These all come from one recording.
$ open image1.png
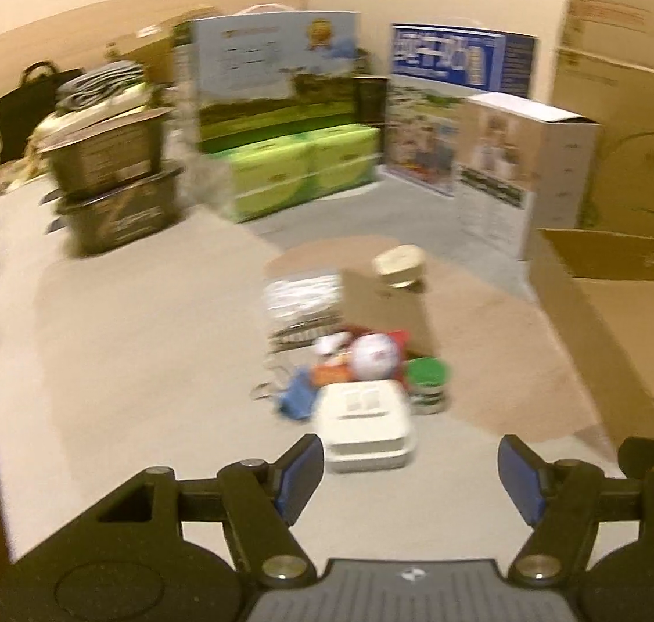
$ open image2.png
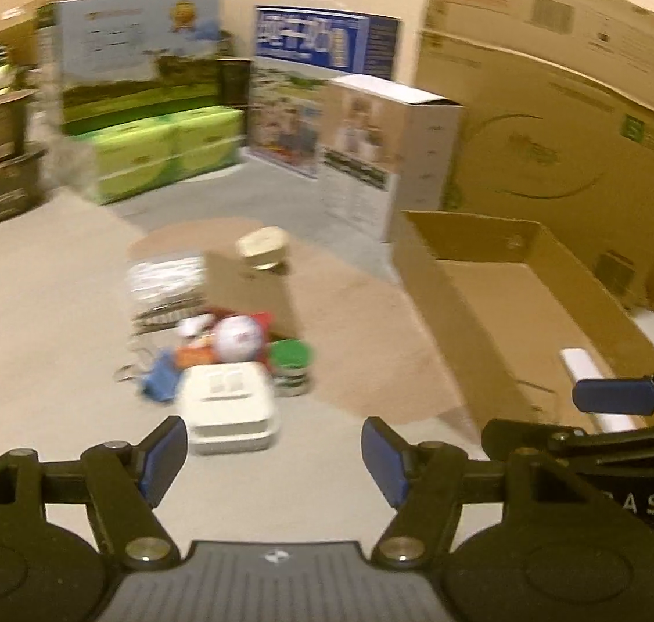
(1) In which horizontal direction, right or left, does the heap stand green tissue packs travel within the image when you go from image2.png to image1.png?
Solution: right
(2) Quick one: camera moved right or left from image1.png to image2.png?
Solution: right
